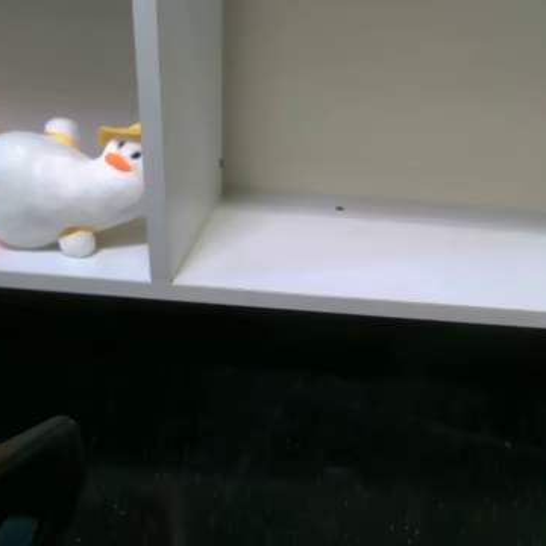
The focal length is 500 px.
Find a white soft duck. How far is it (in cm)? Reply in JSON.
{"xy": [52, 194], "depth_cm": 34.7}
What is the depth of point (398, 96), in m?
0.473
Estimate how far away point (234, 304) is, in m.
0.348
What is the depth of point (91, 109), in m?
0.471
